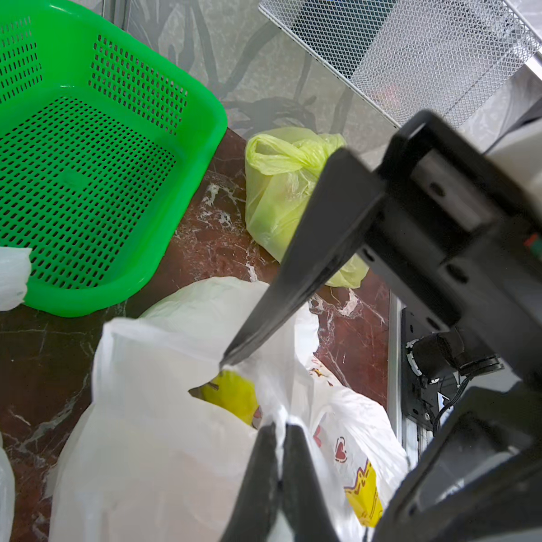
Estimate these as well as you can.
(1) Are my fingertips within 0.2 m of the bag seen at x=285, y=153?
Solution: No
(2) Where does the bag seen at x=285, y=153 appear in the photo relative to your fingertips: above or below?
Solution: Above
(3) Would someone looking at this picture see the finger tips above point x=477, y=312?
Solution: No
